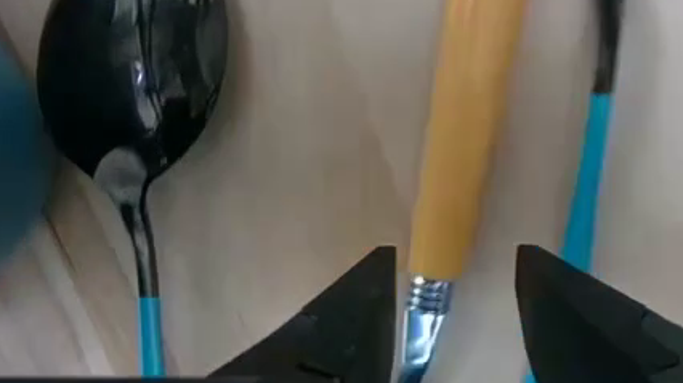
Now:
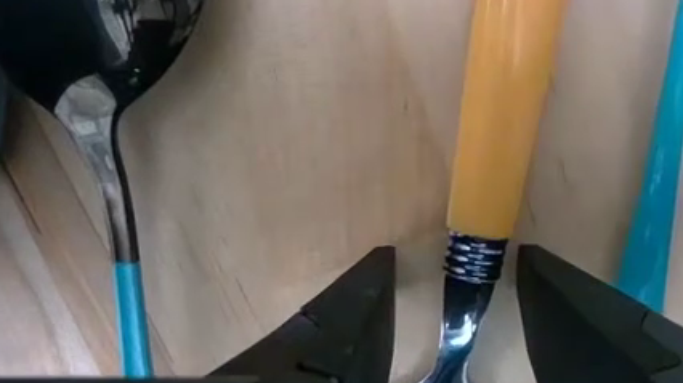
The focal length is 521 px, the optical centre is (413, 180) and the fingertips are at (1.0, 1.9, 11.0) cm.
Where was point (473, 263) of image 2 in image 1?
[429, 299]
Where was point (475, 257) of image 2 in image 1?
[430, 295]
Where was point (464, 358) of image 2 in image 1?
[422, 375]
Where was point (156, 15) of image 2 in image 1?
[179, 93]
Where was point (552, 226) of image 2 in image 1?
[492, 274]
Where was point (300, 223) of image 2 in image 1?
[291, 268]
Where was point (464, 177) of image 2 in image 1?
[422, 220]
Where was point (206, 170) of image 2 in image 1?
[216, 227]
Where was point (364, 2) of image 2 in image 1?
[345, 88]
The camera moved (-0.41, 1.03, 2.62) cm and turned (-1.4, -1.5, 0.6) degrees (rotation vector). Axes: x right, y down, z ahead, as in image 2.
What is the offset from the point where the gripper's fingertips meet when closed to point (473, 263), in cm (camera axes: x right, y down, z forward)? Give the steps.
In image 1: (429, 299)
Lens distortion: small
Corrected for the turn = (429, 299) rotated by (1.4, 1.5, -0.6) degrees = (444, 286)
Disparity in x = 444 - 473 = -29 px
Pixels from centre = 444 - 413 = 31 px
Depth = (focal length * move right - pixels from centre * move ahead) / disparity = (521 * (-0.41) - 31 * 2.62) / (-29) = (-213.61 - 81.22) / (-29) = -294.83 / (-29) = 10.2 cm
Right of the camera = (x - centre x) * depth / focal length = (473 - 413) * 10.2 / 521 = 1.2 cm
Down from the camera = (y - centre y) * depth / focal length = (263 - 180) * 10.2 / 521 = 1.6 cm
From the fingertips = (right, down, depth) - fingertips = (1.2, 1.6, 10.2) - (1.0, 1.9, 11.0) = (0.2, -0.3, -0.8) cm
Between the fingers? yes
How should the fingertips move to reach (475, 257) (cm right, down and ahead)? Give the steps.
In image 1: (430, 295)
Lens distortion: small
Corrected for the turn = (430, 295) rotated by (1.4, 1.5, -0.6) degrees = (445, 282)
Disparity in x = 445 - 475 = -30 px
Pixels from centre = 445 - 413 = 32 px
Depth = (focal length * move right - pixels from centre * move ahead) / disparity = (521 * (-0.41) - 32 * 2.62) / (-30) = (-213.61 - 83.84) / (-30) = -297.45 / (-30) = 9.9 cm
Right of the camera = (x - centre x) * depth / focal length = (475 - 413) * 9.9 / 521 = 1.2 cm
Down from the camera = (y - centre y) * depth / focal length = (257 - 180) * 9.9 / 521 = 1.5 cm
From the fingertips = (right, down, depth) - fingertips = (1.2, 1.5, 9.9) - (1.0, 1.9, 11.0) = (0.2, -0.4, -1.1) cm
Between the fingers? yes
